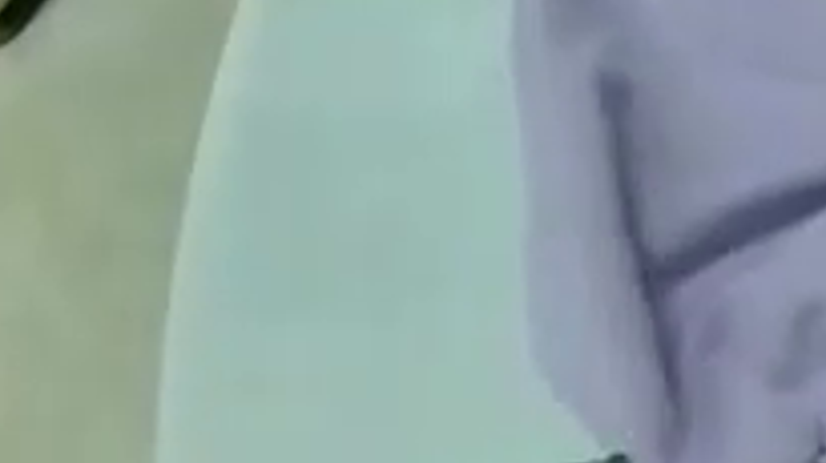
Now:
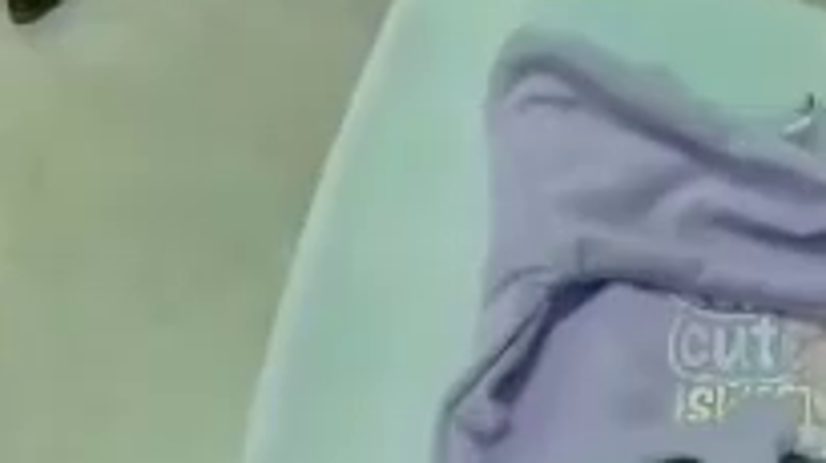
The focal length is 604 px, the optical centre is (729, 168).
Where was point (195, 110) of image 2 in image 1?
[196, 59]
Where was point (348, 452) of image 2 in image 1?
[371, 54]
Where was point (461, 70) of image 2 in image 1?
out of view
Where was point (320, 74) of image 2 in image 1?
out of view
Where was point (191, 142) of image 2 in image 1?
[200, 90]
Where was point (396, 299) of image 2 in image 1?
out of view
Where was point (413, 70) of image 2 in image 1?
out of view
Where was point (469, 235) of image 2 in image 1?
out of view
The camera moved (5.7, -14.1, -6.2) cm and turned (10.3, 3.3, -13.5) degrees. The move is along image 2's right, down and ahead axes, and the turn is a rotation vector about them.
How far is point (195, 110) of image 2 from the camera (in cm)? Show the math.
Match in image 1: (196, 59)
Lens distortion: too large to triangulate
Depth by eye ≈ 85.6 cm
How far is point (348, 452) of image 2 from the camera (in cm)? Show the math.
Match in image 1: (371, 54)
Lens distortion: too large to triangulate
Depth by eye ≈ 20.8 cm
